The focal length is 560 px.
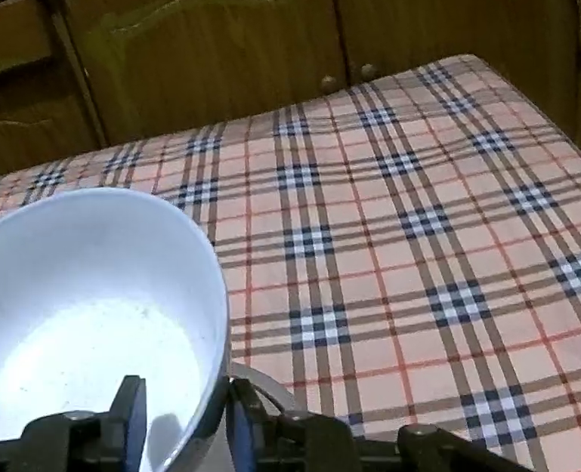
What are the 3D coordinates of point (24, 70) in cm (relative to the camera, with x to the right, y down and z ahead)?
(-37.3, -24.4, 72.2)

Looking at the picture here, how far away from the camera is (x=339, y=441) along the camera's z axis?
8.8cm

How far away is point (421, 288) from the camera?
0.389 m

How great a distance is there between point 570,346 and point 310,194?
0.871 feet

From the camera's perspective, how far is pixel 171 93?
29.54 inches

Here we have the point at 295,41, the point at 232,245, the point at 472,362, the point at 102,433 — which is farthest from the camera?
the point at 295,41

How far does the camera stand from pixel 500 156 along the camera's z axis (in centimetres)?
49.9

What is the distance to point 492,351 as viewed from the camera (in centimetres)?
33.2

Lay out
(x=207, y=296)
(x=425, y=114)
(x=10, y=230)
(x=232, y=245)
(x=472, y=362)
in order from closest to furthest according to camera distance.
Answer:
(x=207, y=296)
(x=10, y=230)
(x=472, y=362)
(x=232, y=245)
(x=425, y=114)

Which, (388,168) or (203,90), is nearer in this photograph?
(388,168)

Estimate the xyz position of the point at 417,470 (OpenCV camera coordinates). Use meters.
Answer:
(0.020, 0.035, 0.079)

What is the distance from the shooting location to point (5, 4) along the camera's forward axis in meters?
0.642

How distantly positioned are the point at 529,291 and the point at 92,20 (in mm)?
624

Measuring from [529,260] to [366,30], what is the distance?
1.426 feet

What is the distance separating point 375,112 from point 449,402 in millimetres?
379

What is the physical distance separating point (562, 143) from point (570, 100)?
336mm

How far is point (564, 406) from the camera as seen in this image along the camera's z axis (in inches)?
11.36

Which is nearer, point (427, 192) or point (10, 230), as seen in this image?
point (10, 230)

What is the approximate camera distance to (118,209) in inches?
6.63

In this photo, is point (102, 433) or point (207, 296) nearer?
point (102, 433)

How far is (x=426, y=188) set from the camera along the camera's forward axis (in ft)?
1.594

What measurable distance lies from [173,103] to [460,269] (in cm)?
50.6

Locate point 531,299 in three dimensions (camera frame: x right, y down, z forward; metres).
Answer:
(0.166, 0.041, 0.359)
